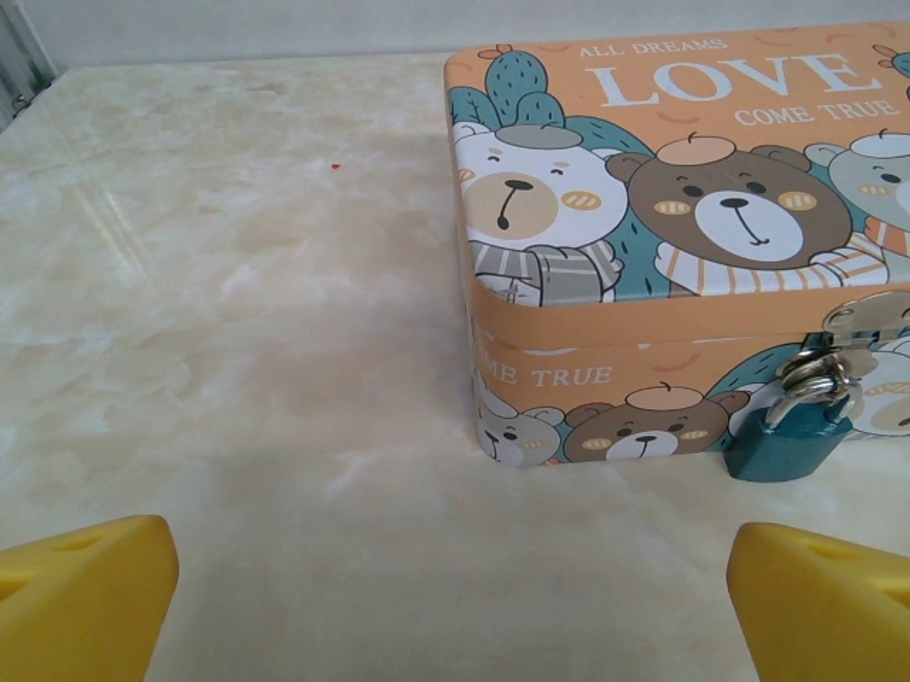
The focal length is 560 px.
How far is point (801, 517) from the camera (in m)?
0.155
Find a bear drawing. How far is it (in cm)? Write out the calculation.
Position in the image: (661, 419)
Endpoints: (575, 429), (732, 412)
Size in pixels = sqrt((732 - 575)^2 + (429 - 412)^2) = 158 px
Real size: about 4.3 cm
Depth = focal length * real size / size in pixels = 560 * 4.3 / 158 = 15.2 cm
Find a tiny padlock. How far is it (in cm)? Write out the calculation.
Position in the image: (788, 436)
Endpoints: (732, 475), (861, 391)
Size in pixels = sqrt((861 - 732)^2 + (475 - 391)^2) = 154 px
Real size: about 4.2 cm
Depth = focal length * real size / size in pixels = 560 * 4.2 / 154 = 15.3 cm
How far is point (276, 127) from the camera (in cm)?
31.4
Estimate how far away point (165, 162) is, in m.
0.294
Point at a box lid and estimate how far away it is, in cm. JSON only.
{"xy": [713, 164], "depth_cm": 14.3}
